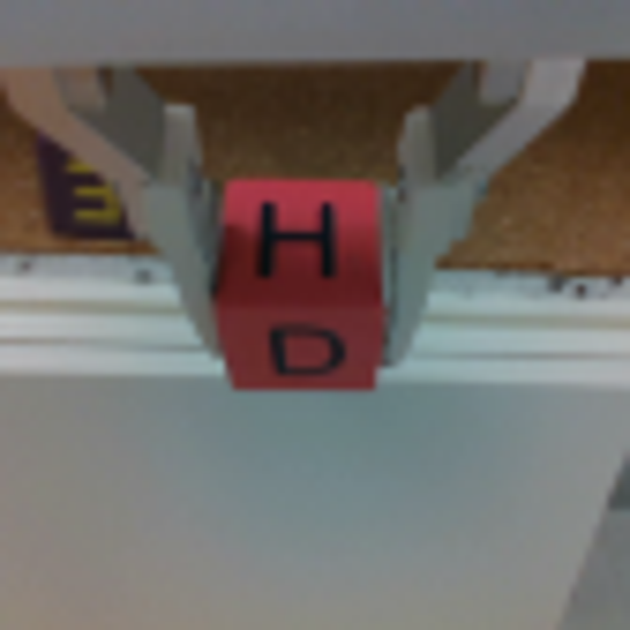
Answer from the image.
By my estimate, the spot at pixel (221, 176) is 11.6 inches from the camera.
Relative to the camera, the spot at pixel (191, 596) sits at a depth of 11.6 inches.
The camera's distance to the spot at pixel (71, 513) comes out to 10.5 inches.
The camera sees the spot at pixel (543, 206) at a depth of 11.8 inches.
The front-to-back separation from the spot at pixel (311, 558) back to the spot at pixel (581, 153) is 2.0 inches.
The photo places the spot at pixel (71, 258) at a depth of 10.3 inches.
